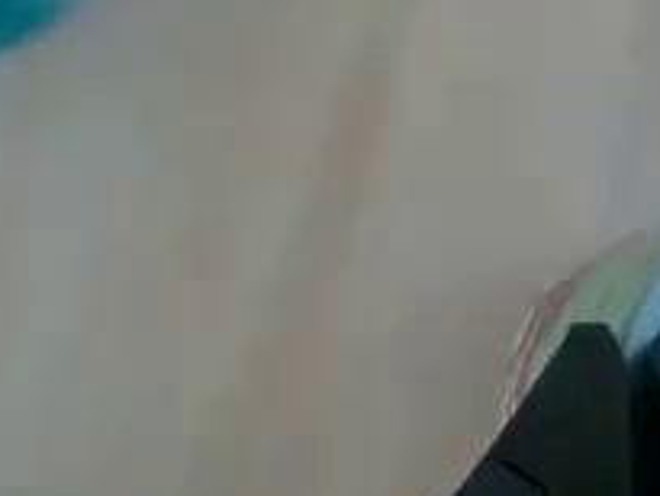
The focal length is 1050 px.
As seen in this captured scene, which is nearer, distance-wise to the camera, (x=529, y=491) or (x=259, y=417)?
(x=529, y=491)

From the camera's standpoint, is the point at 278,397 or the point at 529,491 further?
the point at 278,397

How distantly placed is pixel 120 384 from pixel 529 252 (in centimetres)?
8.8

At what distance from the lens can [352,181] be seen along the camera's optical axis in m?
0.23

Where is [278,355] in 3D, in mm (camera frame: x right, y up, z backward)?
(-9, -22, -222)

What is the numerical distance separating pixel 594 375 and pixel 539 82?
144 mm

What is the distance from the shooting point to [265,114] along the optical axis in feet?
0.75

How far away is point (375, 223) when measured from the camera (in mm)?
223

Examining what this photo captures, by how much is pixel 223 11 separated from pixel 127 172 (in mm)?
40

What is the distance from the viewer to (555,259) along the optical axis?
0.22 m

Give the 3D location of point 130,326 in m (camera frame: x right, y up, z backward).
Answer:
(-0.040, -0.016, -0.226)

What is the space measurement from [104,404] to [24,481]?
2.2 cm

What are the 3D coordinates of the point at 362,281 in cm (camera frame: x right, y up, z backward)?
(0.8, -0.7, -22.2)

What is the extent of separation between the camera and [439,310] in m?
0.22

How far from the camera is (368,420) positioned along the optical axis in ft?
0.71

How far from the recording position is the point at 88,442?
8.82 inches

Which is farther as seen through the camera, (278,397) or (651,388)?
(278,397)

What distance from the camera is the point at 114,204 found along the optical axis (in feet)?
0.75

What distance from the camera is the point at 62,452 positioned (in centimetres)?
22.5

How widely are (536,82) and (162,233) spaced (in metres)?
0.09

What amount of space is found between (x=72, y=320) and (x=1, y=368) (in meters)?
0.02
